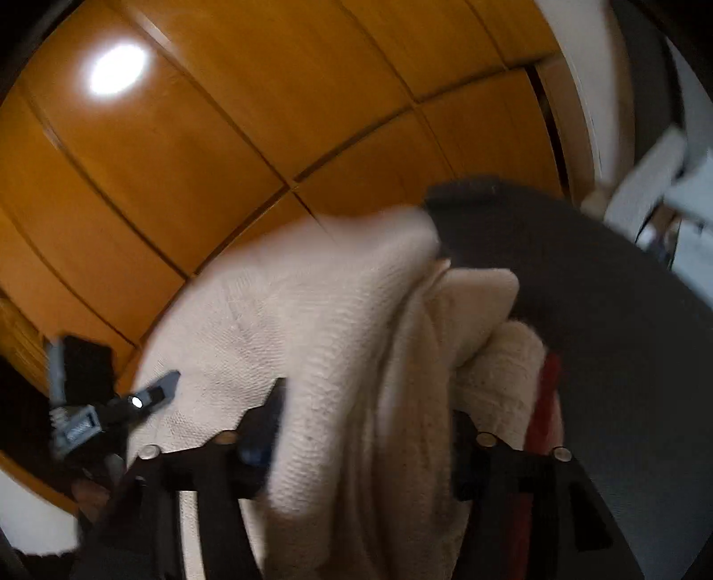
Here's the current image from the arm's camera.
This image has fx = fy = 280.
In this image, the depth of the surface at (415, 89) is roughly 0.47 m.
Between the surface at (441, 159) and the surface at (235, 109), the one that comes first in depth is the surface at (235, 109).
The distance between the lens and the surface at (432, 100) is 0.49 m.
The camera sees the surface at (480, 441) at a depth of 0.08 m.
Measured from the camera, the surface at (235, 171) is 0.50 m away.
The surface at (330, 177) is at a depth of 0.57 m.
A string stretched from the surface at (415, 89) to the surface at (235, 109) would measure 0.41 m.
